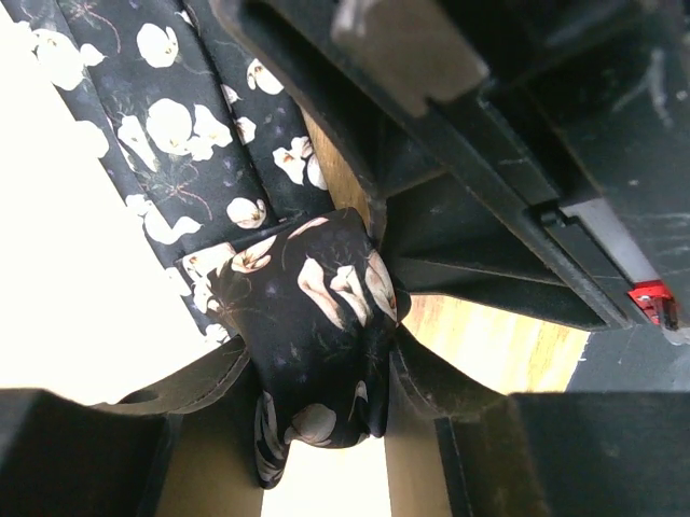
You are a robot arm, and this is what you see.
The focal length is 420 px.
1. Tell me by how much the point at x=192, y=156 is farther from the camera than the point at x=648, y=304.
2.4 inches.
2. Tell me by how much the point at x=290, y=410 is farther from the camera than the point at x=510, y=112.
2.0 inches.
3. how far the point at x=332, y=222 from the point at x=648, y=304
2.9 inches.
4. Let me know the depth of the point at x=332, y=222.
4.5 inches.
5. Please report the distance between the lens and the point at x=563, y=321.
3.9 inches.
